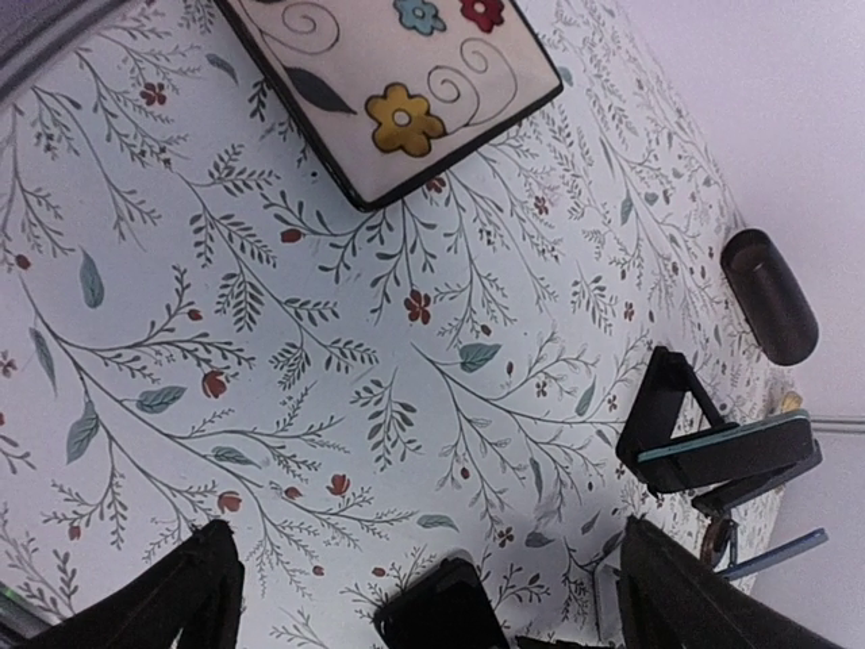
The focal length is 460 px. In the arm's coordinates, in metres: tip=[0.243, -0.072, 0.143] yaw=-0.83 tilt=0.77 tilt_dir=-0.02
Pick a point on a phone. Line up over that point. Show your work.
Phone: at (442, 611)
Where the gripper would land: (272, 446)
Error right in the picture ~ 0.094 m
Error up in the picture ~ -0.114 m
Picture right, in the arm's axes = (cos(yaw), sin(yaw)) = (cos(-0.83), sin(-0.83)) = (0.675, -0.738)
Picture up, in the arm's axes = (-sin(yaw), cos(yaw)) = (0.738, 0.675)
Move = error right * picture right + error up * picture up = 0.094 * (0.675, -0.738) + (-0.114) * (0.738, 0.675) = (-0.021, -0.146) m
New position = tip + move = (0.243, -0.072) + (-0.021, -0.146) = (0.222, -0.218) m
Length of the move = sqrt((-0.021)**2 + (-0.146)**2) = 0.148 m
Lined up already (within 0.02 m)? 0.148 >= 0.02, so no
